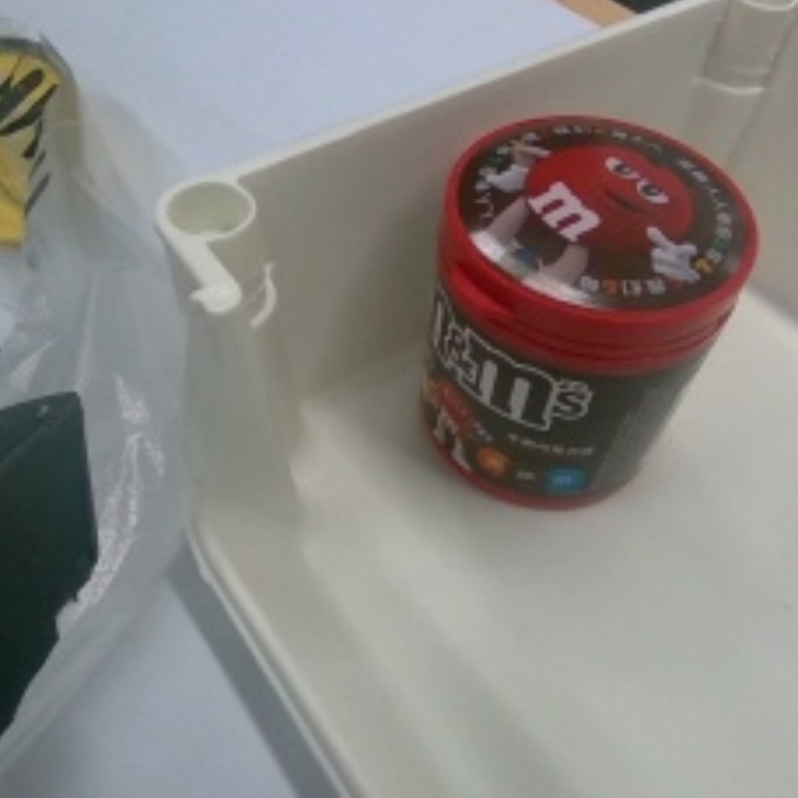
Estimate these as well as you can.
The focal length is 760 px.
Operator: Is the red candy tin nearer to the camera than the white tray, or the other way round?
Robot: the red candy tin
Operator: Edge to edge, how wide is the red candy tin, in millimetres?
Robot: 59 millimetres
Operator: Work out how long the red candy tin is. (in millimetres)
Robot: 91 millimetres
